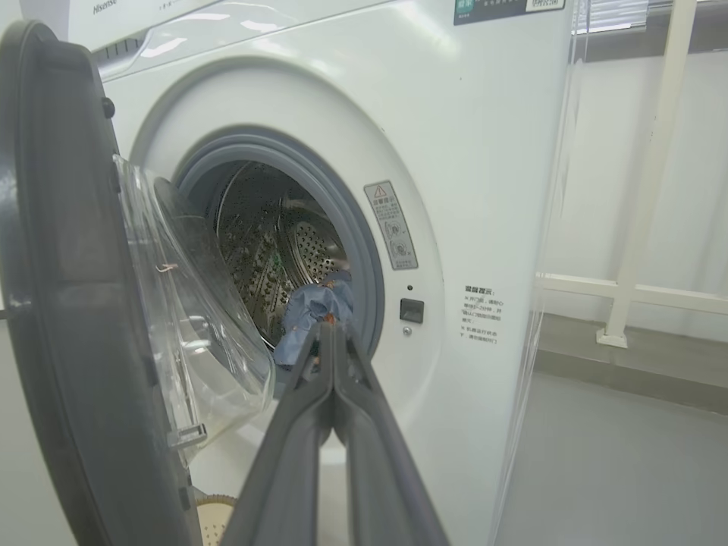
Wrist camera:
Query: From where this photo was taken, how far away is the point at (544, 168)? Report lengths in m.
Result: 0.263 metres
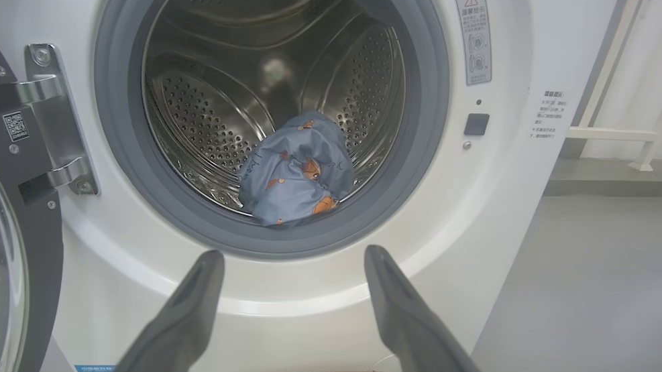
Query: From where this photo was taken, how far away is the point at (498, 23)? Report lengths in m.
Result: 0.314 metres
